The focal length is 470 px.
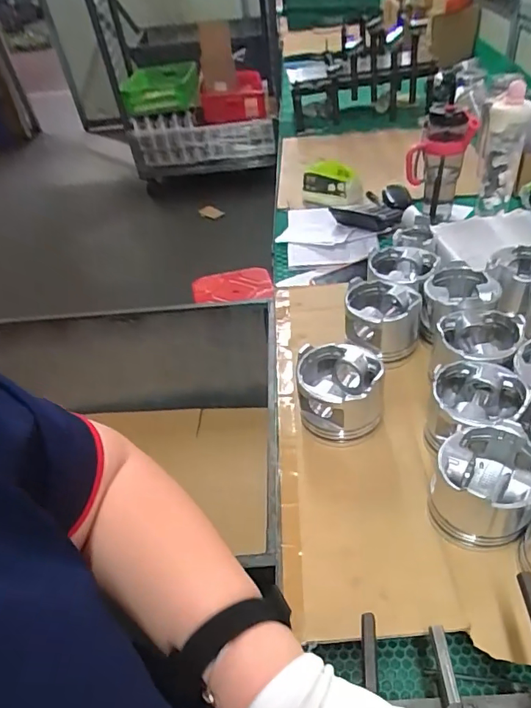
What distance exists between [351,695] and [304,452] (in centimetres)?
34.4

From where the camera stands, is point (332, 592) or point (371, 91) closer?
point (332, 592)

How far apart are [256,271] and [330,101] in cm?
78.2

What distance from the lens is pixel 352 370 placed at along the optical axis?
1.993 feet

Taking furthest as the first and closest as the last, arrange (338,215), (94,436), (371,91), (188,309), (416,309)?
(371,91) > (188,309) > (338,215) > (416,309) > (94,436)

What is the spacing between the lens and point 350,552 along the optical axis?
1.459 ft

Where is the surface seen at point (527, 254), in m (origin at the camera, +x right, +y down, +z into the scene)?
(0.412, -0.142, 0.756)

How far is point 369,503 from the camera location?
1.629ft

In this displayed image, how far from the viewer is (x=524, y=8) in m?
2.048

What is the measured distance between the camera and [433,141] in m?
1.211

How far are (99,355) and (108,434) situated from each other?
1.171m

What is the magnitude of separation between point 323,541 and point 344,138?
6.026 ft

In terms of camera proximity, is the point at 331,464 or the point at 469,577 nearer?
the point at 469,577

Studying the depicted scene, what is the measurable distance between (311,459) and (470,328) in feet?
0.928

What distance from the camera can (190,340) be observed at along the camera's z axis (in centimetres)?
140.9

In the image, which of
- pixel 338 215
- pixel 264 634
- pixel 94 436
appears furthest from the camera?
pixel 338 215

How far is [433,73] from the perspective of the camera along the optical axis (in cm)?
209.6

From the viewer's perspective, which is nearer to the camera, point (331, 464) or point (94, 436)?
point (94, 436)

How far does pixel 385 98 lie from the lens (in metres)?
2.159

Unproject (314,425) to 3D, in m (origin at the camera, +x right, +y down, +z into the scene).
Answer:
(0.063, 0.095, 0.577)

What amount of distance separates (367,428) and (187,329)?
0.901m

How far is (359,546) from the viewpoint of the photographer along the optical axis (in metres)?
0.449

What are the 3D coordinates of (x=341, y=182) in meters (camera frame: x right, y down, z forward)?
(0.215, -0.417, 1.387)
